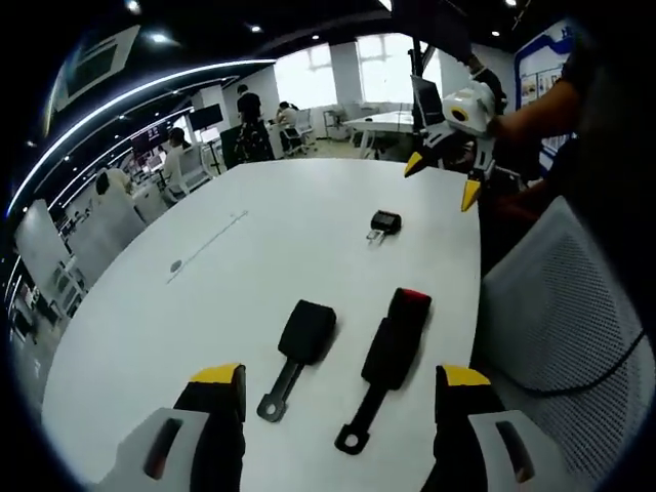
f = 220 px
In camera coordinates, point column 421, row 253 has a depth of 355 mm.
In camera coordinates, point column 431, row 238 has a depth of 381 mm.
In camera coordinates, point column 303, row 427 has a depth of 182 mm.
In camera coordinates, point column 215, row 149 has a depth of 2931 mm.
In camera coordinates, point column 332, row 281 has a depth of 334 mm.
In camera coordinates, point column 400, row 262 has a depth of 345 mm.
